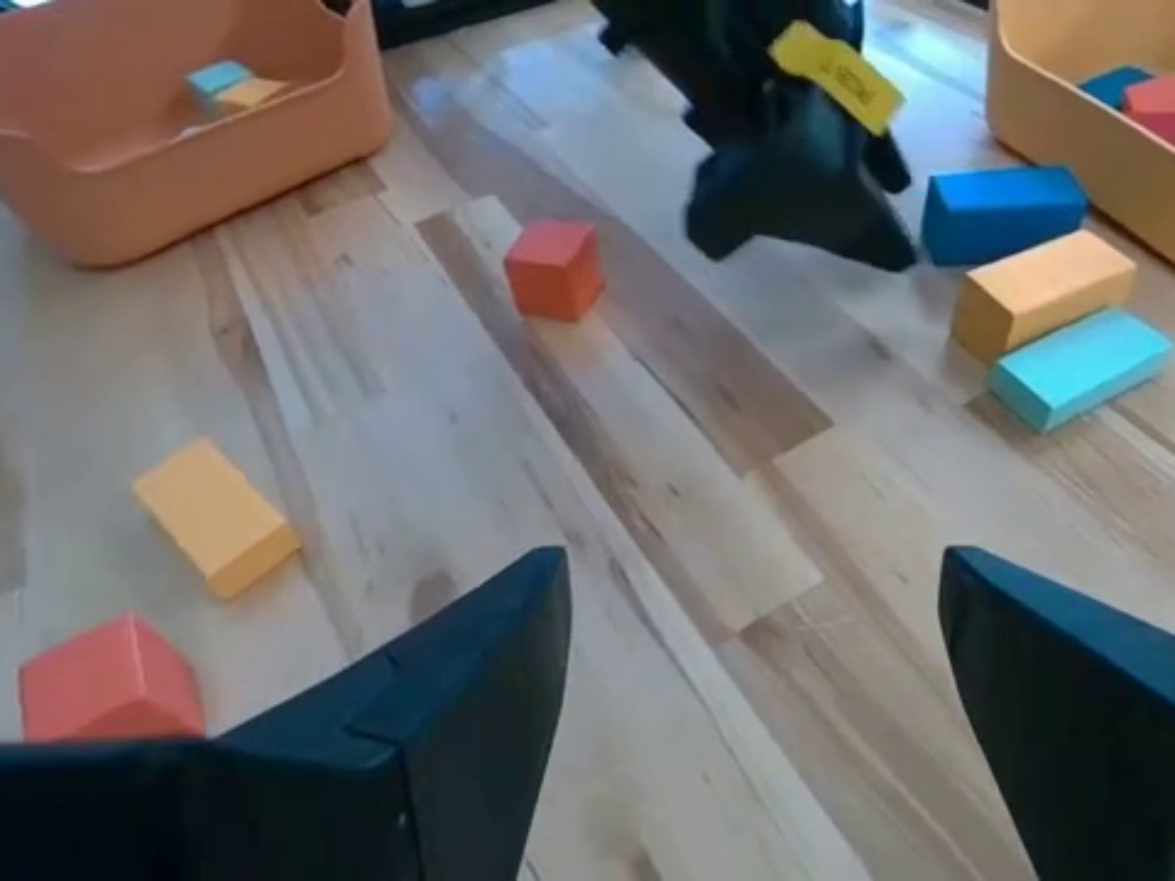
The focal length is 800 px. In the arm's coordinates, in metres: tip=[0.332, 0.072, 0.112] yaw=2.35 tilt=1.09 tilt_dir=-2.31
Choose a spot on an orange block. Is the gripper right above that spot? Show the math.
Orange block: pixel (106, 686)
Going straight down, the gripper lands at: (776, 841)
Error right in the image ≈ -0.173 m
Error up in the image ≈ 0.031 m
Image right, in the arm's axes = (cos(yaw), sin(yaw)) = (cos(2.35), sin(2.35)) = (-0.703, 0.711)
Image up, in the arm's axes = (-sin(yaw), cos(yaw)) = (-0.711, -0.703)
Move = error right × image right + error up × image up = -0.173 × (-0.703, 0.711) + 0.031 × (-0.711, -0.703) = (0.100, -0.145) m
Target = tip + move = (0.332, 0.072) + (0.100, -0.145) = (0.432, -0.073) m
Distance to move = √(0.100² + (-0.145)²) = 0.176 m
Lined up (within 0.02 m)? 0.176 ≥ 0.02, so no
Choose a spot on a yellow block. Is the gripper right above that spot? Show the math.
Yellow block: pixel (199, 498)
Going straight down, the gripper lands at: (776, 841)
Error right in the image ≈ -0.188 m
Error up in the image ≈ 0.106 m
Image right, in the arm's axes = (cos(yaw), sin(yaw)) = (cos(2.35), sin(2.35)) = (-0.703, 0.711)
Image up, in the arm's axes = (-sin(yaw), cos(yaw)) = (-0.711, -0.703)
Move = error right × image right + error up × image up = -0.188 × (-0.703, 0.711) + 0.106 × (-0.711, -0.703) = (0.057, -0.208) m
Target = tip + move = (0.332, 0.072) + (0.057, -0.208) = (0.389, -0.136) m
Distance to move = √(0.057² + (-0.208)²) = 0.216 m
Lined up (within 0.02 m)? 0.216 ≥ 0.02, so no
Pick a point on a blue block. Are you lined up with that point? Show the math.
Blue block: pixel (1080, 365)
Going straight down, the gripper lands at: (776, 841)
Error right in the image ≈ 0.121 m
Error up in the image ≈ 0.153 m
Image right, in the arm's axes = (cos(yaw), sin(yaw)) = (cos(2.35), sin(2.35)) = (-0.703, 0.711)
Image up, in the arm's axes = (-sin(yaw), cos(yaw)) = (-0.711, -0.703)
Move = error right × image right + error up × image up = 0.121 × (-0.703, 0.711) + 0.153 × (-0.711, -0.703) = (-0.194, -0.022) m
Target = tip + move = (0.332, 0.072) + (-0.194, -0.022) = (0.138, 0.050) m
Distance to move = √((-0.194)² + (-0.022)²) = 0.195 m
Lined up (within 0.02 m)? 0.195 ≥ 0.02, so no
